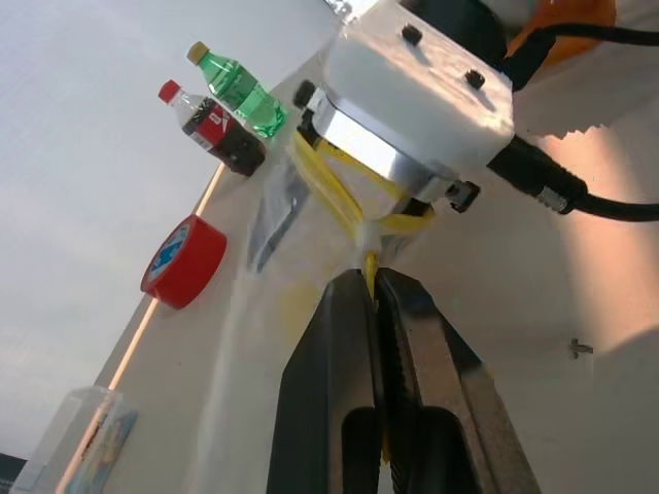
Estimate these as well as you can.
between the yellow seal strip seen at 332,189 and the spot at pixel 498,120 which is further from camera My answer is the yellow seal strip seen at 332,189.
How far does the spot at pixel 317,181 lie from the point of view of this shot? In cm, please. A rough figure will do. 13 cm, roughly.
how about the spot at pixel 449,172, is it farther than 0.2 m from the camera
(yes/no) no
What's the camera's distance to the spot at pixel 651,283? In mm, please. The depth is 128 mm.
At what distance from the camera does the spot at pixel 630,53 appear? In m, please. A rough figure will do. Roughly 0.19 m.
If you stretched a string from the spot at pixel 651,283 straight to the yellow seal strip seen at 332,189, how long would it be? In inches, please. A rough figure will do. They're about 4 in apart.
